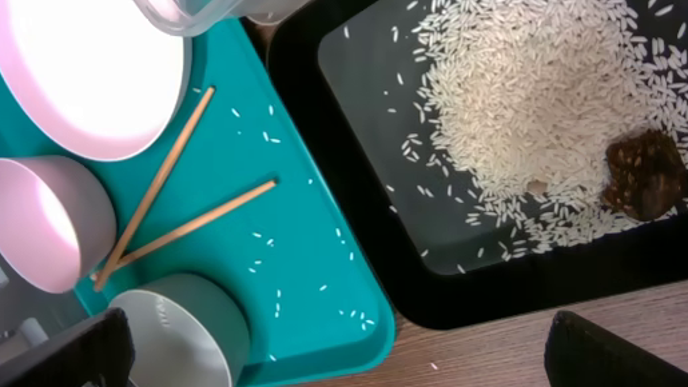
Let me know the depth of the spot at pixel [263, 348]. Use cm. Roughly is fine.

It's 36 centimetres away.

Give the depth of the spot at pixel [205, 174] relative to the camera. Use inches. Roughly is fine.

I'd say 12 inches.

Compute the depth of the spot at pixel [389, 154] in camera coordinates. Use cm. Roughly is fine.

Its depth is about 26 centimetres.

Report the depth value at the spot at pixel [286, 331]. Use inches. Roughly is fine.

About 13 inches.

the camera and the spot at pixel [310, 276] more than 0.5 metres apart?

No.

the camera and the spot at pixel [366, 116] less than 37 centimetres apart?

Yes.

